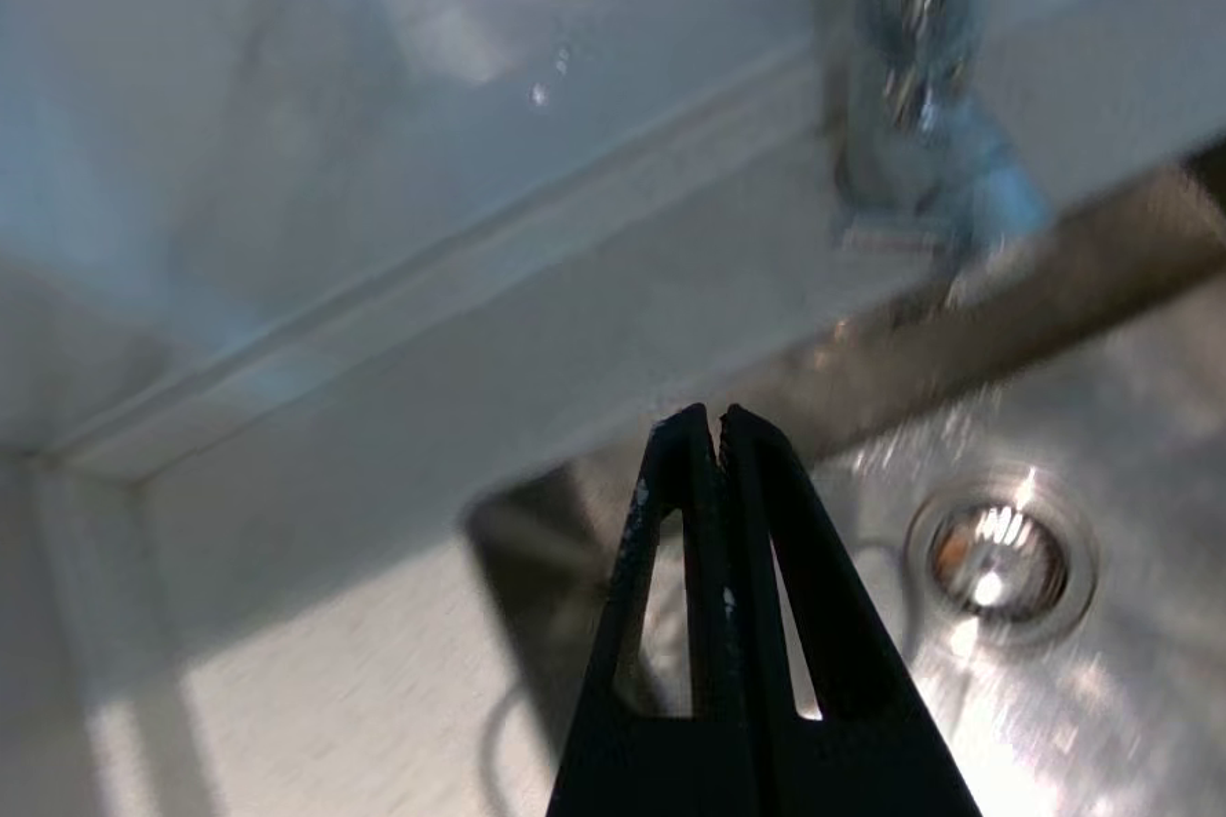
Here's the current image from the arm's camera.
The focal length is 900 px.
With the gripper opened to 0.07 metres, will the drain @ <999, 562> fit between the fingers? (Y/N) N
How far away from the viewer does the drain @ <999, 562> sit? 0.58 metres
